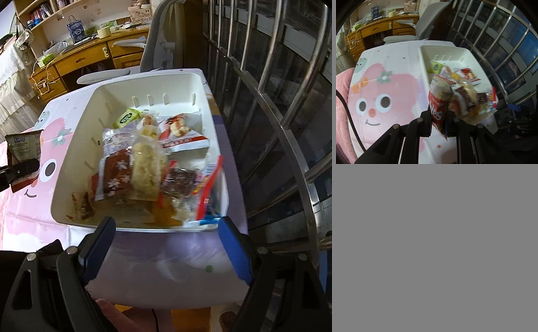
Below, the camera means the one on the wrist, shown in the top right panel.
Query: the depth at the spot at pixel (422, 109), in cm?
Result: about 24.9 cm
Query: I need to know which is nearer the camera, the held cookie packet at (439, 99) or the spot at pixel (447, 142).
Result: the held cookie packet at (439, 99)
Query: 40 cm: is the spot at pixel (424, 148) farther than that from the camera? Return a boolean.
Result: false
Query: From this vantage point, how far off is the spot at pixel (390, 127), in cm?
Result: about 19.2 cm
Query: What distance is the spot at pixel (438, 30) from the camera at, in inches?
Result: about 28.8 in
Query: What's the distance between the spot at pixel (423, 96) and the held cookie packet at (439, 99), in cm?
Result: about 21.4 cm
